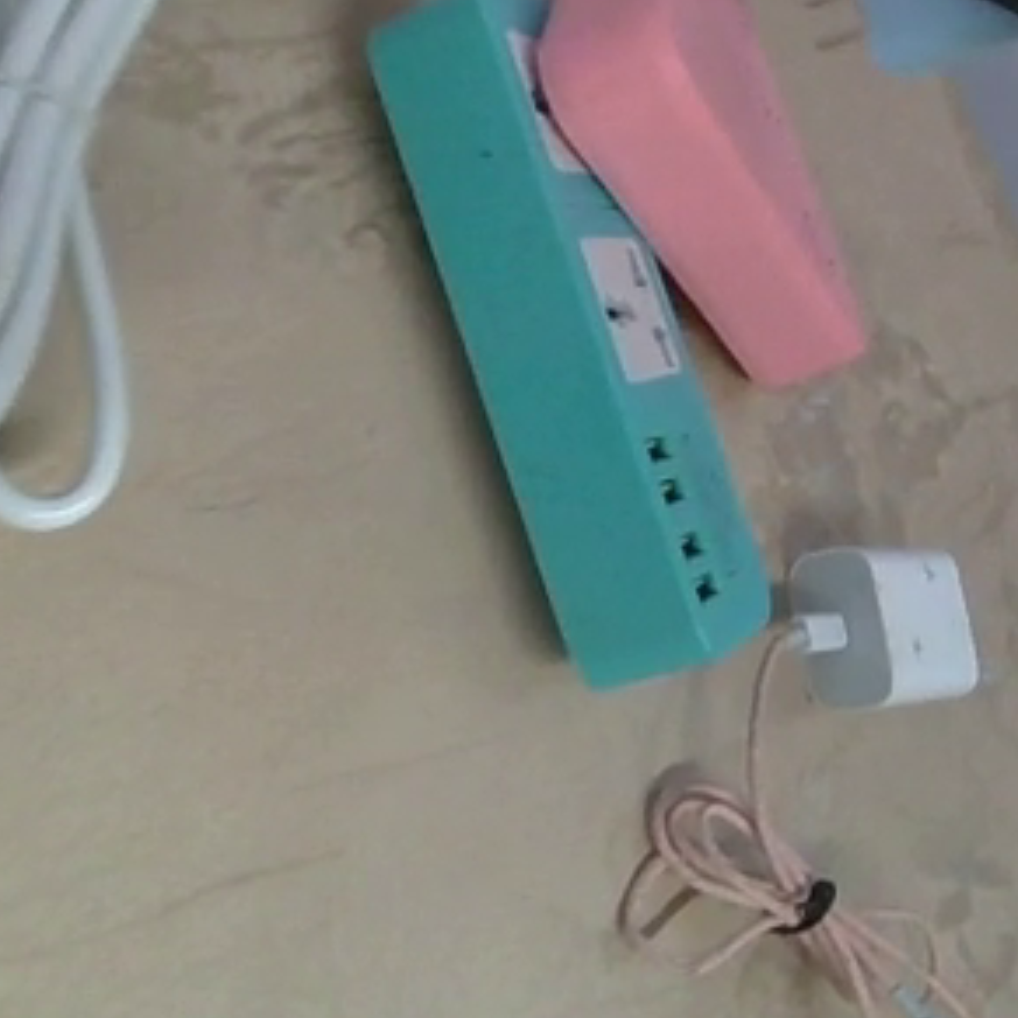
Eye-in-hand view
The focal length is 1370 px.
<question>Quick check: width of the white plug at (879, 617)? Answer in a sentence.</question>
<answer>I'd say 4.0 cm.</answer>
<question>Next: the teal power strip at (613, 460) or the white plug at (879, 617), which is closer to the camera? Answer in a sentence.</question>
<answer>The teal power strip is closer.</answer>
